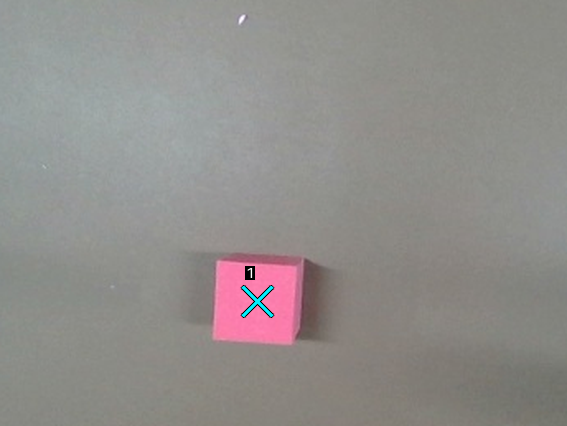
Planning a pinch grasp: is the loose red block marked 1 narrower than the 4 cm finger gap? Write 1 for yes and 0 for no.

0

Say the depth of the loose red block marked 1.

Approximately 47.5 cm

